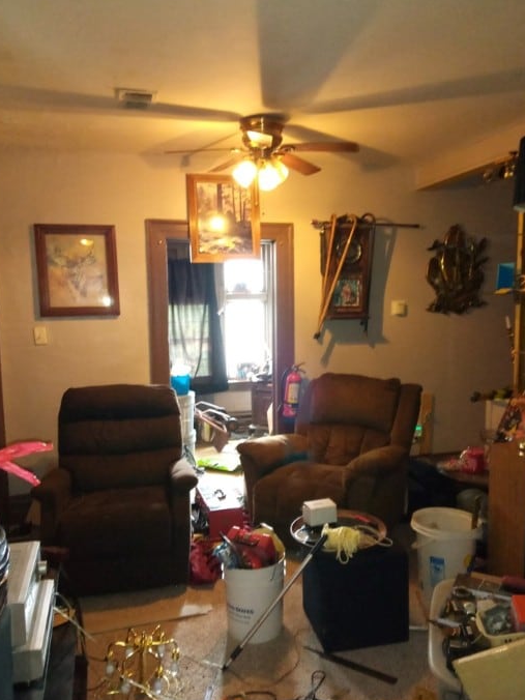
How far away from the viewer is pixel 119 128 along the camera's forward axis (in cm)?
314

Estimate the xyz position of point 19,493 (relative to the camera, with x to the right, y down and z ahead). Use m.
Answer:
(-1.69, 1.00, 3.65)

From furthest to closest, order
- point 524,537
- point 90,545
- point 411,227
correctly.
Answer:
1. point 411,227
2. point 90,545
3. point 524,537

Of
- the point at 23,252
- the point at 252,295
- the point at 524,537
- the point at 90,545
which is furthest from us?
the point at 252,295

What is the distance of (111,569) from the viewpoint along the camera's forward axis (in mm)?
2703

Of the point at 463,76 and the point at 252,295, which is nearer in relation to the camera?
the point at 463,76

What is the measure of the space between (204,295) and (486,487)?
422 cm

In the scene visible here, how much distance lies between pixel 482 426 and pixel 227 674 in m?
3.21

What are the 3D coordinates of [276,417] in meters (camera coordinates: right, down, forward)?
(0.12, 0.54, 4.21)

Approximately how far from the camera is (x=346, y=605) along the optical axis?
2.22 m

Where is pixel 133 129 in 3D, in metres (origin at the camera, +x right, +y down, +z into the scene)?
(-0.76, -1.30, 3.16)

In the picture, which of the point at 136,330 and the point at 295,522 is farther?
the point at 136,330

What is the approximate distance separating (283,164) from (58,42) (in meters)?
1.37

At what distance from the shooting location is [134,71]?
235cm

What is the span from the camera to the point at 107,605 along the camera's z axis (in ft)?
8.73

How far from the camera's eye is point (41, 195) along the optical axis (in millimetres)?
3590

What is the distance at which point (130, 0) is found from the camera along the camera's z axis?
5.85ft

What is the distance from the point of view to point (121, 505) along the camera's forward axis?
2.78 m

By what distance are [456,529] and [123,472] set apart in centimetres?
192

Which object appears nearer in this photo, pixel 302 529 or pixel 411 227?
pixel 302 529

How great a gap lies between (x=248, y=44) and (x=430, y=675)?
103 inches

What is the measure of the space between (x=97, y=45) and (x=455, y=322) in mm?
3390

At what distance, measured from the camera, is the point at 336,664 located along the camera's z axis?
217 cm
